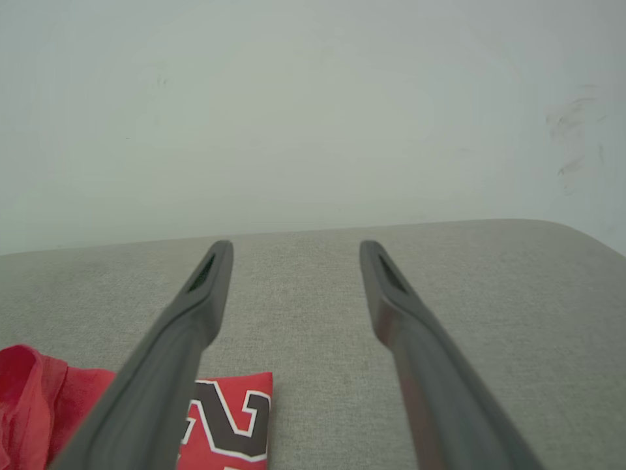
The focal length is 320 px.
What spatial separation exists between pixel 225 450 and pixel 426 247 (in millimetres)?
328

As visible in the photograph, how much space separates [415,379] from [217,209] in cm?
65.0

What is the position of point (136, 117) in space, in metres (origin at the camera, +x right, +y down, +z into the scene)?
(-0.347, -0.231, 0.602)

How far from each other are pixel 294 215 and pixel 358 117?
22.7cm

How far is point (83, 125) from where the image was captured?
612 mm

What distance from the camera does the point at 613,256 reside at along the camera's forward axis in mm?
391

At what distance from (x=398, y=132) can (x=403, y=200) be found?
133mm

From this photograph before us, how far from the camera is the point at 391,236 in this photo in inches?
18.07

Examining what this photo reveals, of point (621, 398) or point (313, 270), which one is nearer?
point (621, 398)

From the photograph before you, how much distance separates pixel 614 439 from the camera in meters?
0.200

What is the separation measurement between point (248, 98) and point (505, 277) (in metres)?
0.494

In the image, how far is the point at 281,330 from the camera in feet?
0.962

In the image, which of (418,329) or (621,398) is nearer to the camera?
(418,329)

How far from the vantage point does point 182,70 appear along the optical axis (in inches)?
22.17

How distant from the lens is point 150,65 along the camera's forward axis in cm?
56.1

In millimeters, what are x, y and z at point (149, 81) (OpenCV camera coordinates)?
(-306, -288, 573)

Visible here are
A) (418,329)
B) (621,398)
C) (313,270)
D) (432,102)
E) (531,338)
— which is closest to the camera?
(418,329)

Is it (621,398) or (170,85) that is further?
(170,85)

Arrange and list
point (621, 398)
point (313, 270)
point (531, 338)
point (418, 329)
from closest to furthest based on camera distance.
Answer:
point (418, 329), point (621, 398), point (531, 338), point (313, 270)

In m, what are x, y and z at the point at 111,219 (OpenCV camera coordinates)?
(-0.459, -0.035, 0.697)

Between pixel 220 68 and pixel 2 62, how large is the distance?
45.0 cm

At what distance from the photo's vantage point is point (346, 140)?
604 mm

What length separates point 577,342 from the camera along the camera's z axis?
0.882ft
